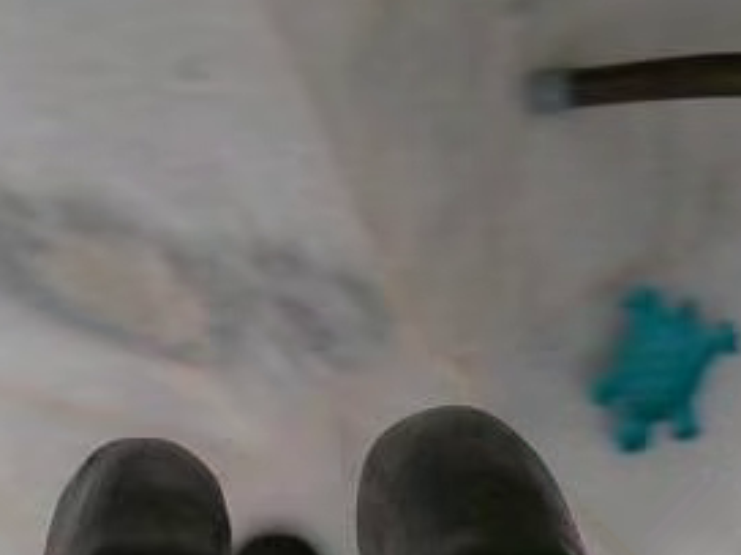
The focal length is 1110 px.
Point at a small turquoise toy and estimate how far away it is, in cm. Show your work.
Pixel: (666, 349)
Edges: (639, 450), (689, 300)
Size in pixels = √((689 - 639)² + (450 - 300)²) = 158 px
True size ≈ 9.2 cm
Depth = focal length × true size / size in pixels = 1110 × 9.2 / 158 = 64.6 cm
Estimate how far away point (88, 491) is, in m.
0.105
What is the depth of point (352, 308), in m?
0.651
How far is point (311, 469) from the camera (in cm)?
65.1
